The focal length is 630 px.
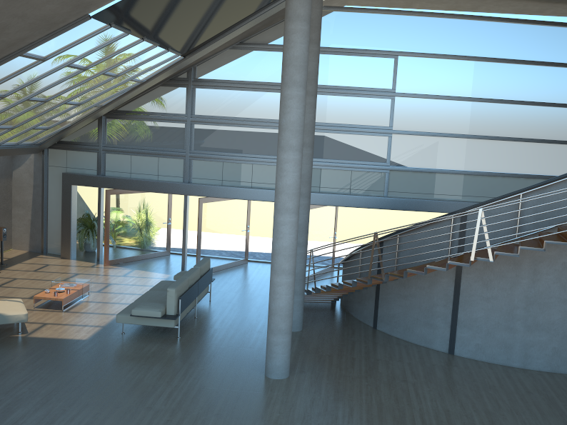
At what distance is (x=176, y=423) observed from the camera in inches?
319

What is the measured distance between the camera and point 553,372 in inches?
414

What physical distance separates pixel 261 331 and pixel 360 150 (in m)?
5.62

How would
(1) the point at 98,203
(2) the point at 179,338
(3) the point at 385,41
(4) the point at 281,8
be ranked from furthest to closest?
1. (1) the point at 98,203
2. (3) the point at 385,41
3. (4) the point at 281,8
4. (2) the point at 179,338

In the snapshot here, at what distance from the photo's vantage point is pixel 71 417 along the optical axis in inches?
320

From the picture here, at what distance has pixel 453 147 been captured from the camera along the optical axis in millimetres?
15354

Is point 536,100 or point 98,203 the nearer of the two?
point 536,100

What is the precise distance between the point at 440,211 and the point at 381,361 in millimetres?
5719

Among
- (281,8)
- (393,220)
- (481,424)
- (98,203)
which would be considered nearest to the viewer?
(481,424)

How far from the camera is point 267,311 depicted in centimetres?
1320

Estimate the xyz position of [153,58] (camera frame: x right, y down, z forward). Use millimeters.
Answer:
(-2653, -3163, 13050)

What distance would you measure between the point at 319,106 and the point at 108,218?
19.9 feet

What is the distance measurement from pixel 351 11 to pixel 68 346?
9697 millimetres

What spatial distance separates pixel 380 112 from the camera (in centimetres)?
1525

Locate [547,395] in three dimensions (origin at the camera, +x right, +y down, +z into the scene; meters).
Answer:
(4.03, 2.79, 9.56)

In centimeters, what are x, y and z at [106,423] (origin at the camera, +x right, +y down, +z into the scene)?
(-221, 264, 802)

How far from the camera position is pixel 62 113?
14.2 meters

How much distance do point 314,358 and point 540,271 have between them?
13.2 ft

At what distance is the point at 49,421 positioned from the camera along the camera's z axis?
799 centimetres

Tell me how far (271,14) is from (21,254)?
368 inches

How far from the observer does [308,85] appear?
1135 cm
